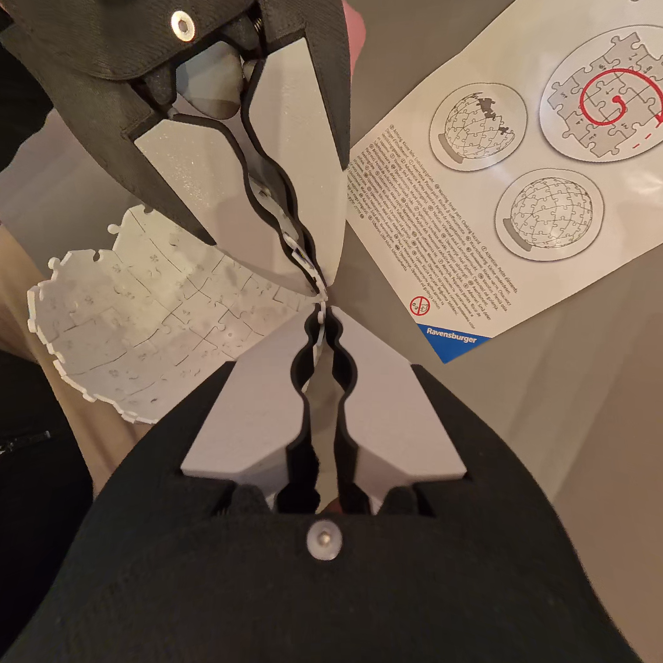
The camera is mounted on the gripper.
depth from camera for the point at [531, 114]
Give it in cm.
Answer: 16.7
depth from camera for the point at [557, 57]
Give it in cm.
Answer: 16.2
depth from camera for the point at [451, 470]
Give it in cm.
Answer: 6.5
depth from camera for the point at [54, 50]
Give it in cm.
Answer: 7.7
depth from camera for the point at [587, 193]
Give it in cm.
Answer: 16.0
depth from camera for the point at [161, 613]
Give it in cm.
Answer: 4.0
